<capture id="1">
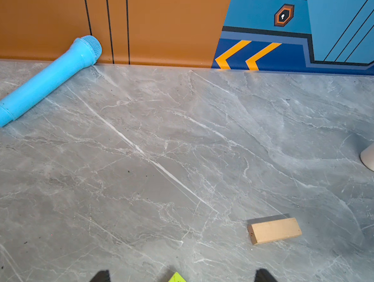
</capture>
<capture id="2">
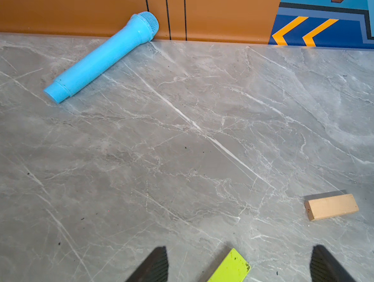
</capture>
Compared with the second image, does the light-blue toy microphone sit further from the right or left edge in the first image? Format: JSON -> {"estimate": "right"}
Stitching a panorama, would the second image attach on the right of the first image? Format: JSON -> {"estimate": "no"}
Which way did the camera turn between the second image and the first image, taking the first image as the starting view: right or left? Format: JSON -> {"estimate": "left"}
